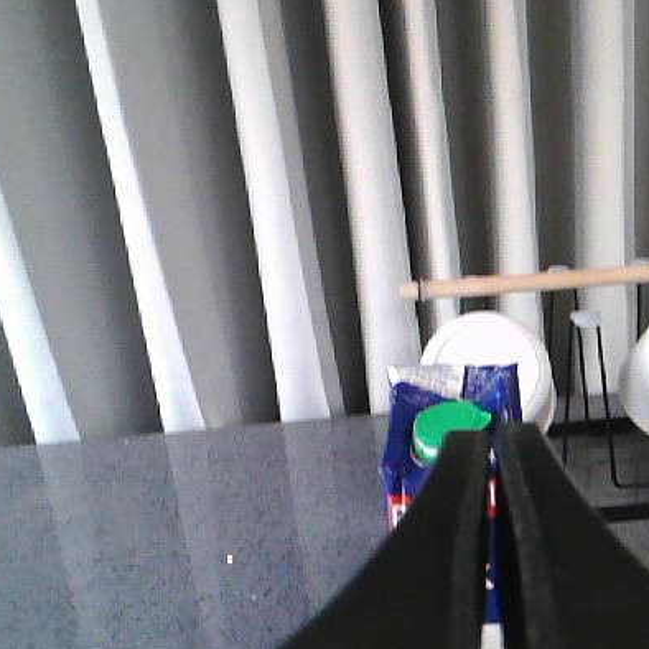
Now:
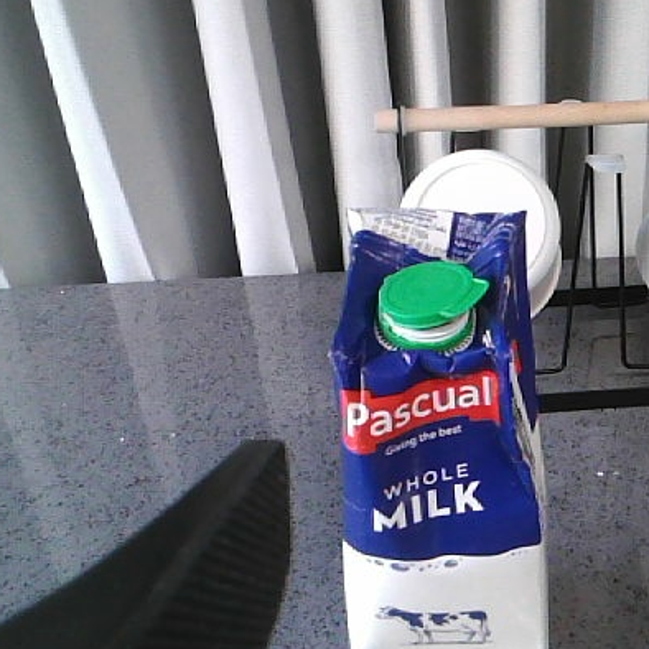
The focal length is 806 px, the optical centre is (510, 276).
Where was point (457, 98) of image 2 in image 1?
[464, 262]
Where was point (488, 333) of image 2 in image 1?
[492, 451]
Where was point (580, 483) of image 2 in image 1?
hidden
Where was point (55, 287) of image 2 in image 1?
[120, 437]
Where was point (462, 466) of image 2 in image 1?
hidden
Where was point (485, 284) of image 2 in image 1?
[488, 416]
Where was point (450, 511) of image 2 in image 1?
hidden
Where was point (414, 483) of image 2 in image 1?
hidden
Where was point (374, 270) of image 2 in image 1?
[409, 410]
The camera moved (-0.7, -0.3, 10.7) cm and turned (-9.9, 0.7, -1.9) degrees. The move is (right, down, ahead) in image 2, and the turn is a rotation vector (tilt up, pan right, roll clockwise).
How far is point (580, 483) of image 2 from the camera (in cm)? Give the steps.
In image 1: hidden, so can't triangulate
Estimated depth ≈ 44.6 cm
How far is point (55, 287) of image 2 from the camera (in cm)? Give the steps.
In image 1: (120, 437)
Lens distortion: small
Without the rotation = (120, 437) rotated by (9.9, -0.7, 1.9) degrees = (112, 283)
Shift in x = 112 - 55 = 57 px
Pixels from centre = 112 - 510 = -398 px
Depth = (focal length × move right - pixels from centre × move ahead) / shift = (806 × (-0.7) - (-398) × 10.7) / 57 = (-564.2 - (-4258.6)) / 57 = 3694.4 / 57 = 64.8 cm
